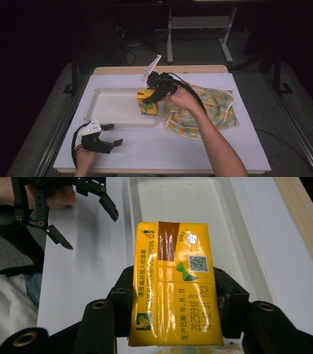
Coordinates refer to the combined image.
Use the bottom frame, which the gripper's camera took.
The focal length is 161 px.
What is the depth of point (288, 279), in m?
0.29
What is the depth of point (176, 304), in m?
0.08
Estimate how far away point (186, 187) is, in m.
0.36
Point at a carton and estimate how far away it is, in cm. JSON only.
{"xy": [176, 287], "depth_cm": 8.1}
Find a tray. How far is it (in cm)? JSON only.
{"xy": [225, 218], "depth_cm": 33.3}
